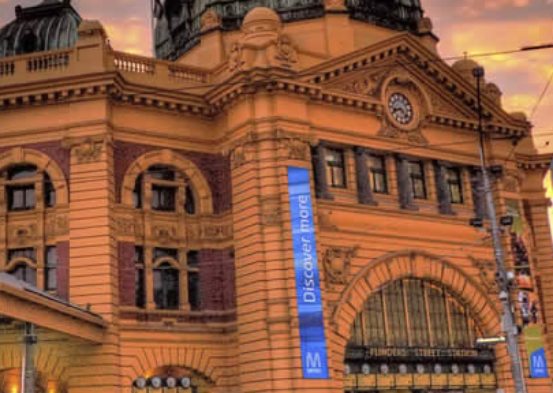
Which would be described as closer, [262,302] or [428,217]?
[262,302]

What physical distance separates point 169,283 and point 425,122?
16.8 metres

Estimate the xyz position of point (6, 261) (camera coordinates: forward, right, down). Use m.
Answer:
(41.02, -12.68, 3.09)

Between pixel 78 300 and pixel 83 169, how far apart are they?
6.07 metres

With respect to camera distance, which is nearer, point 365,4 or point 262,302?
point 262,302

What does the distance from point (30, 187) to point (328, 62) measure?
15.9 meters

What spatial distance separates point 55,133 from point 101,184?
12.5 feet

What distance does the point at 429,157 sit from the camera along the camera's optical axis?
4932 centimetres

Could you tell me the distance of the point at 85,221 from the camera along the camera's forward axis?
131ft

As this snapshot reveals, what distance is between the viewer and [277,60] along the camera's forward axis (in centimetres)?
4331

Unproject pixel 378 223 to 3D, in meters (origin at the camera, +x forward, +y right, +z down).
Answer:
(45.51, 4.97, 1.29)

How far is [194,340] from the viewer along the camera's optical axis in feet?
137

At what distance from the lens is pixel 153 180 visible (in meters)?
43.0

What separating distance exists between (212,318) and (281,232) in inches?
216

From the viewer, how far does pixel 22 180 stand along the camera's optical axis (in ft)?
137

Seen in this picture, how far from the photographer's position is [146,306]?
40.9 meters

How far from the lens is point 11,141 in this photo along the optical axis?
137 ft

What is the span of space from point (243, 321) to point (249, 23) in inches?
576

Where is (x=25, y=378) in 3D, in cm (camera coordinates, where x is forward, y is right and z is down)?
(3195, -912, 666)

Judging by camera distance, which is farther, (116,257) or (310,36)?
(310,36)

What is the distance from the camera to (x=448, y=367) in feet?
153
